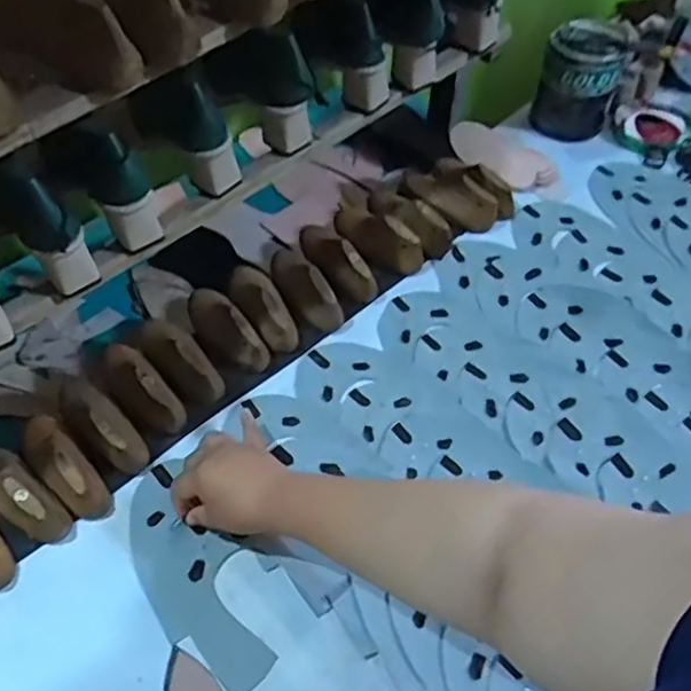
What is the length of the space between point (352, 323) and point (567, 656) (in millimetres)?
503

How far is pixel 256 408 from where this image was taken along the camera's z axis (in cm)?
76.2

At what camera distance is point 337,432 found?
73.8 cm

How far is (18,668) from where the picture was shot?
23.86 inches

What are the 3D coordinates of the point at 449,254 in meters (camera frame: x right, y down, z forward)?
(0.132, -0.114, 0.871)

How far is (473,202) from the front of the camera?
0.901 metres

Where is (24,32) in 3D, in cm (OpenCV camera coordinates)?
(-27.5, -26.7, 60.5)

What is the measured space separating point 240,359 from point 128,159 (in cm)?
23.6

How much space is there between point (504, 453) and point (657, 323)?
265mm

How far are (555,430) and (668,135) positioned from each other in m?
0.539

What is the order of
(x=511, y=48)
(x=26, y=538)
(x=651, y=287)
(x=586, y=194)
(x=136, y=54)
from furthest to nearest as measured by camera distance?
(x=511, y=48) → (x=586, y=194) → (x=651, y=287) → (x=26, y=538) → (x=136, y=54)

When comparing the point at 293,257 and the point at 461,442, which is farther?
the point at 293,257

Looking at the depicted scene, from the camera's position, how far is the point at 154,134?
800mm

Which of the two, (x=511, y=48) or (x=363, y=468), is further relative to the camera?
(x=511, y=48)

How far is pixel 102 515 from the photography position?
0.685 m

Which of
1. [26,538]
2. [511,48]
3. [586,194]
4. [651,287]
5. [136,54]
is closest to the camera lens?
[136,54]

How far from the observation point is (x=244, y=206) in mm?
1119

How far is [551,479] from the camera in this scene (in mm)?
707

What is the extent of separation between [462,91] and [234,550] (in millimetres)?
840

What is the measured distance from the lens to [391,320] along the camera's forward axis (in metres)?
0.830

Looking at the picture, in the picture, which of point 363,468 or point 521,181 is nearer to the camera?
point 363,468

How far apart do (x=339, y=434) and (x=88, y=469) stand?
10.26 inches

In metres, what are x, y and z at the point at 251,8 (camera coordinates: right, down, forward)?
(-0.086, -0.307, 0.642)
